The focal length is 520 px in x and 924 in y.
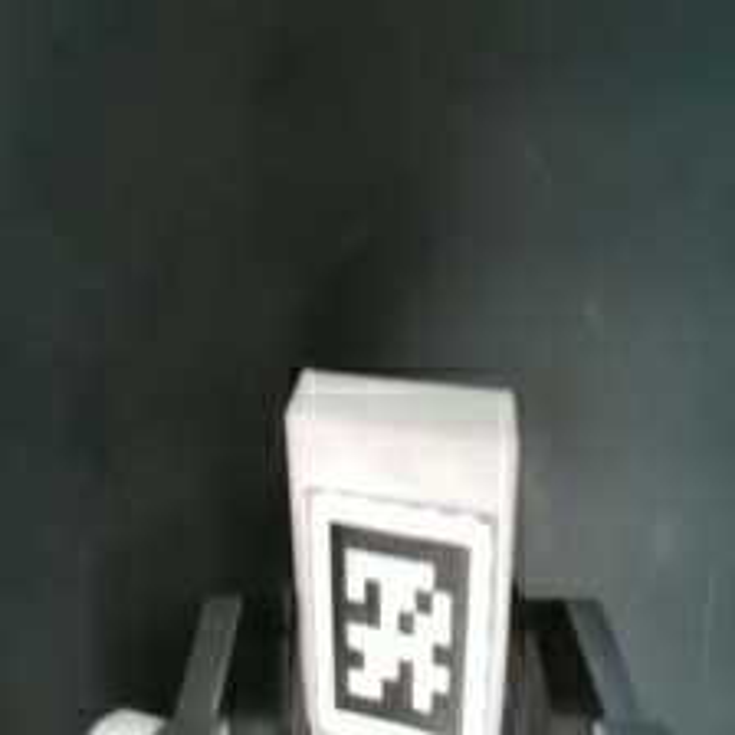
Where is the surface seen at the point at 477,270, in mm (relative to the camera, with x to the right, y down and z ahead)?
(27, -13, 133)

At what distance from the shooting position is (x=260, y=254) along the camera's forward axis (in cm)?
12.2

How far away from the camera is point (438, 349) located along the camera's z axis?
131mm

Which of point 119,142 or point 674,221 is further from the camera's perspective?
point 674,221

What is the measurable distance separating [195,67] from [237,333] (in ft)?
0.115

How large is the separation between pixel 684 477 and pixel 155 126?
5.80 inches

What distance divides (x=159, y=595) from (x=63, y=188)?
0.181 feet

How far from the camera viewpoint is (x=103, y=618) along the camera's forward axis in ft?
0.389

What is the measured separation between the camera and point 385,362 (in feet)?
0.423

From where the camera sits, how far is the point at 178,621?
0.122 metres

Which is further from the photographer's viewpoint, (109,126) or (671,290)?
(671,290)

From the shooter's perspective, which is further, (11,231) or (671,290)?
(671,290)

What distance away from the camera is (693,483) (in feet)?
0.481

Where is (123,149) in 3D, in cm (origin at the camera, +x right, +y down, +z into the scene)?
(-5.6, -2.7, 11.6)

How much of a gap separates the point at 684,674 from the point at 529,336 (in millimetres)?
73

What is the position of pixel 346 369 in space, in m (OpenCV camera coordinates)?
(-0.007, 0.001, 0.127)

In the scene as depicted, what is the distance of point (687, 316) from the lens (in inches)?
5.70

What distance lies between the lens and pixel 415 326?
130 millimetres

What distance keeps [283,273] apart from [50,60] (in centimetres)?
5.6

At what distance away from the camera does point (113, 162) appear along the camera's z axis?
116 mm

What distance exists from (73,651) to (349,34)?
0.336 feet
